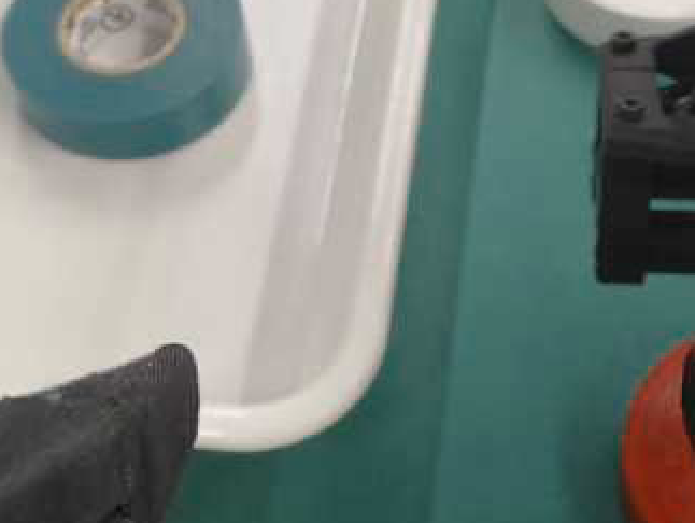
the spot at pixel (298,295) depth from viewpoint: 15.1 in
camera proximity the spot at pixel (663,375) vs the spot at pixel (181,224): the spot at pixel (663,375)
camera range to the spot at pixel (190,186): 16.0 in
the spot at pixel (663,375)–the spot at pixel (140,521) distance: 8.7 in
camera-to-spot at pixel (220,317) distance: 15.0 in
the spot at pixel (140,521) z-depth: 5.8 in
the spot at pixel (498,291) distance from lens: 15.0 in
